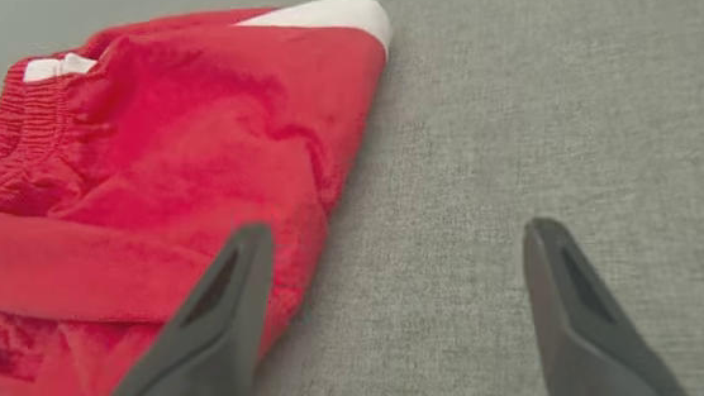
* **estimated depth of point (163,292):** 17.8 cm
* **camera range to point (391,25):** 25.6 cm
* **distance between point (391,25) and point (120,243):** 13.6 cm
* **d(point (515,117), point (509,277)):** 5.7 cm
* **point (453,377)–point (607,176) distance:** 6.9 cm
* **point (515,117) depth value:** 19.6 cm
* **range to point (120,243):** 19.1 cm
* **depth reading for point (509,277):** 16.5 cm
